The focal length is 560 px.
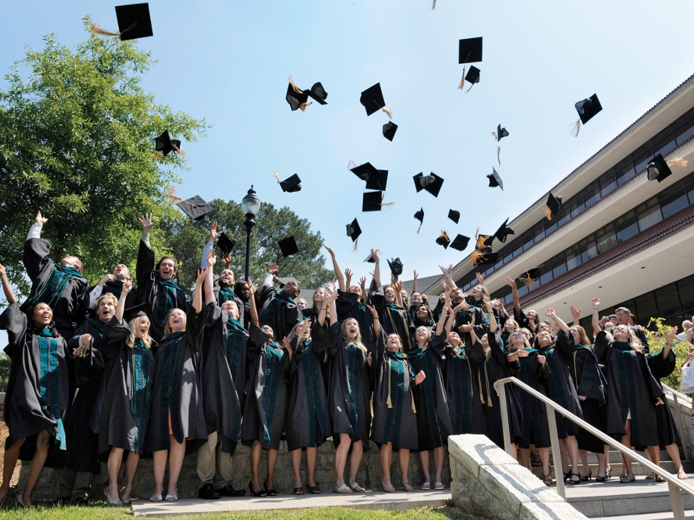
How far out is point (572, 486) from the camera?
17.5 ft

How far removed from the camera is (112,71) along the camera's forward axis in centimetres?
1184

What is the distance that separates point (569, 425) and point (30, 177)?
30.1 ft

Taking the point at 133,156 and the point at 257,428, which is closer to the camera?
the point at 257,428

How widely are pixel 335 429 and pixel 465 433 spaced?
1247mm

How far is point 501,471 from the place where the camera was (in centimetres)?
397

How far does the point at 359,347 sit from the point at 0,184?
7.89 m

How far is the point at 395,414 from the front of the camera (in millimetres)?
5493

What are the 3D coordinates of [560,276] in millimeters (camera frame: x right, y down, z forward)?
(9832, 768, 25705)

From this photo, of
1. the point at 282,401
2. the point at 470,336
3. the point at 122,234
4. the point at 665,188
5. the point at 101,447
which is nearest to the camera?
the point at 101,447

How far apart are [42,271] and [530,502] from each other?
454cm

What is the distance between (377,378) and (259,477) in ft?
4.90

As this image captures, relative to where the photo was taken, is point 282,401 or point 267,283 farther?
point 267,283

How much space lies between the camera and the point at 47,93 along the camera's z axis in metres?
10.6

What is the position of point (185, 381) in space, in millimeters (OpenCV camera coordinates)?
(-1375, 1040, 4747)

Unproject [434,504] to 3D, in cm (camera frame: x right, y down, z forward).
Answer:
(69, 195, 443)

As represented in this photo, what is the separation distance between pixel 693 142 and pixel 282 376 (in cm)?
1798

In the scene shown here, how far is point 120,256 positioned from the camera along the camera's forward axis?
1034 cm

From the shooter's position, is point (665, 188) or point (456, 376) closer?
point (456, 376)

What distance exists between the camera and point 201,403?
4779 mm

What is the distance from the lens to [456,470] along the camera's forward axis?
445cm

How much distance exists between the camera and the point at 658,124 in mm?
20709

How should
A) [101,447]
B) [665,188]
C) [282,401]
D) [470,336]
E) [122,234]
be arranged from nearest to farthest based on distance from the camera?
1. [101,447]
2. [282,401]
3. [470,336]
4. [122,234]
5. [665,188]
